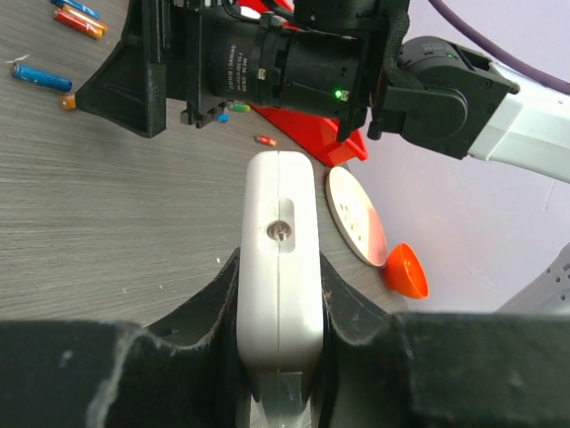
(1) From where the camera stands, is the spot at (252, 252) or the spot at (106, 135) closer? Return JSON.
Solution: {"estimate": "spot at (252, 252)"}
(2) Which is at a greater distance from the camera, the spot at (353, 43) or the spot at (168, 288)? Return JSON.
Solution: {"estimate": "spot at (168, 288)"}
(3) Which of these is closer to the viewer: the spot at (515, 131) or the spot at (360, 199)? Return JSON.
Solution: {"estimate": "spot at (515, 131)"}
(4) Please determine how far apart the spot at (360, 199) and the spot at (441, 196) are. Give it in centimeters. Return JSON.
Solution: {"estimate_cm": 16.9}
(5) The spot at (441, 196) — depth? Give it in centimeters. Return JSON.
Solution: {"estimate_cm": 80.0}
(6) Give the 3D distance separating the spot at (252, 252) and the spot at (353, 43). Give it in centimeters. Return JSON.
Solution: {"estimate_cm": 19.8}
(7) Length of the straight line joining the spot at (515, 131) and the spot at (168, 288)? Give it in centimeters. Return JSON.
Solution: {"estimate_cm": 28.7}
